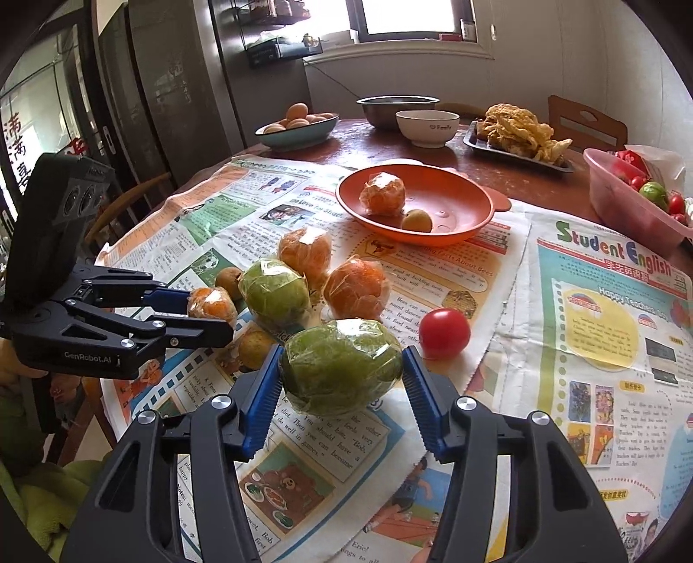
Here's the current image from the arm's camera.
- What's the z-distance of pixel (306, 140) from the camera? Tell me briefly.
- Somewhere near 469 mm.
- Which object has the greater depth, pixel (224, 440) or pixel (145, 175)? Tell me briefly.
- Pixel (145, 175).
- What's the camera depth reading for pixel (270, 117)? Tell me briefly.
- Looks like 911 mm.
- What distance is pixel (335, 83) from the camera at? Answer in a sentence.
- Pixel (335, 83) sits about 1034 mm away.
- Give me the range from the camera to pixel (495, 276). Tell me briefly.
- About 177 mm.
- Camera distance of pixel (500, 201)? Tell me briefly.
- 205 mm from the camera.
